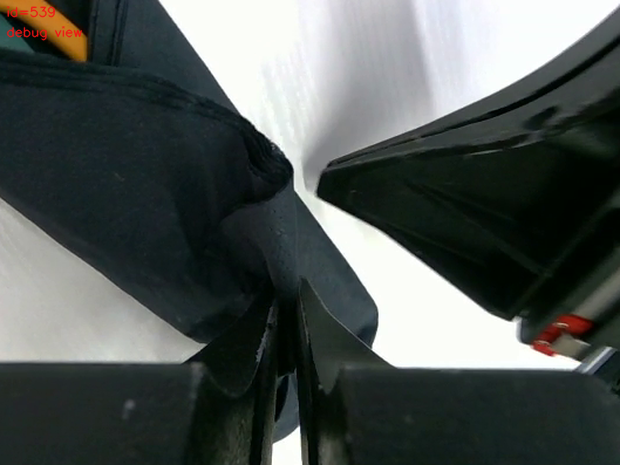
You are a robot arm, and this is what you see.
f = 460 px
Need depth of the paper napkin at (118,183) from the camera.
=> about 135 mm
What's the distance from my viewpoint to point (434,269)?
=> about 159 mm
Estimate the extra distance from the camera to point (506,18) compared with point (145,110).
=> about 75 mm
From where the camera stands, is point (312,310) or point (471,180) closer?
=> point (312,310)
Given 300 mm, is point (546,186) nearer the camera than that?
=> yes
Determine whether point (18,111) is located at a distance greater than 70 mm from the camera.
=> yes
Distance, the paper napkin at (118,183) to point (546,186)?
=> about 123 mm
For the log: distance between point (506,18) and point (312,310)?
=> about 175 mm
